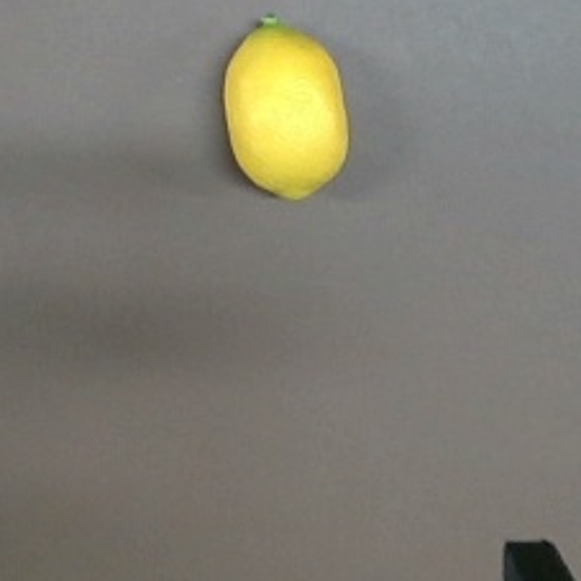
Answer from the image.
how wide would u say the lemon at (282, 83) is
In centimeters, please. Around 5.9 centimeters across.
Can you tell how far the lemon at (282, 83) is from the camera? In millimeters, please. Looks like 482 millimeters.
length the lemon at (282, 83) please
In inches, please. That's around 3.7 inches.
